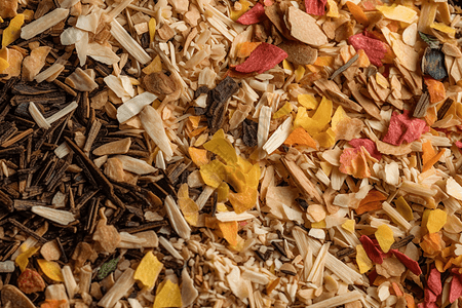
**Question:** Distance from the spot at <7, 33> to the red beet flake at pixel <262, 59> in inches? Roughly is fine.
**Answer:** The distance is about 3 in.

**Question:** Estimate the distance that separates the white wood chip at pixel <156, 129> and the spot at <244, 195>. I need it in inches. Roughly is fine.
**Answer:** Around 1 in.

**Question:** I want to know how far the spot at <403, 82> is from the spot at <17, 217>. I need it in inches. Roughly is fine.
**Answer:** Roughly 5 in.

